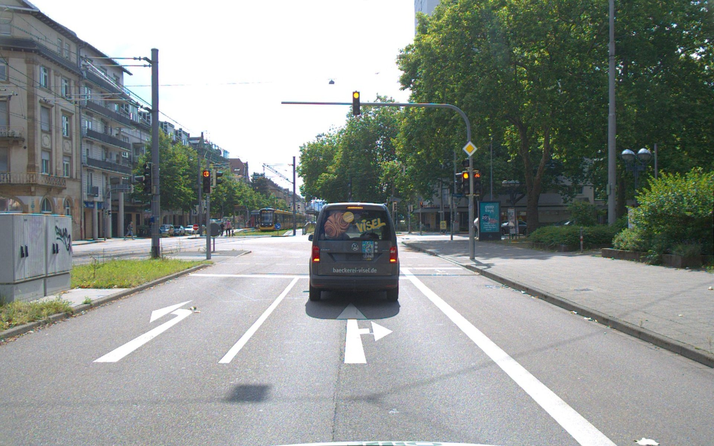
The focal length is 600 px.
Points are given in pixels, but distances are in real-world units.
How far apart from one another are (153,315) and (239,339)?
2.69 metres

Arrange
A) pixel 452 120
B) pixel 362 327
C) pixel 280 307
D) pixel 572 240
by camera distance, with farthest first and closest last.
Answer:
pixel 452 120, pixel 572 240, pixel 280 307, pixel 362 327

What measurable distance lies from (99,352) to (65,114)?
55.6 m

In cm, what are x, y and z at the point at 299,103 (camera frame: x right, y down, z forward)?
(-232, -410, 2218)

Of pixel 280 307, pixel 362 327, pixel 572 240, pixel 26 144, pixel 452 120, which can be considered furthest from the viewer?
pixel 26 144

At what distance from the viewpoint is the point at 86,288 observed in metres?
12.3

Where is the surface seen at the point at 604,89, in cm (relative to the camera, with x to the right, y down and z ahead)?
(1346, -689, 3347)

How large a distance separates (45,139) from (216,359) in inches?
2082

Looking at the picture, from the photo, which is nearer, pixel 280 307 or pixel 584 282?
pixel 280 307

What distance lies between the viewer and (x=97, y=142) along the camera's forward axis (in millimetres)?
62384

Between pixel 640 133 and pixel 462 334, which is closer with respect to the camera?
pixel 462 334

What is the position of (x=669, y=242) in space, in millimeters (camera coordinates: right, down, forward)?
(8595, 608, 16854)

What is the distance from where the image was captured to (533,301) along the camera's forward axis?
1160cm

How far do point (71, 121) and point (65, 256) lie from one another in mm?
51168

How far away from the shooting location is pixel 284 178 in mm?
63719

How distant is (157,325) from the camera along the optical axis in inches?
341

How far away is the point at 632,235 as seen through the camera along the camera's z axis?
18716 millimetres

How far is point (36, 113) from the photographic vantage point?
50.4 m

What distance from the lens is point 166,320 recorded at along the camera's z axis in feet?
30.1

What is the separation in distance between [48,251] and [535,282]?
33.1ft

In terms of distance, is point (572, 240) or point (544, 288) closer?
point (544, 288)

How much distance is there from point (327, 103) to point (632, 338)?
52.7 ft

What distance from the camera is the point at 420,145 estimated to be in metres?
43.2
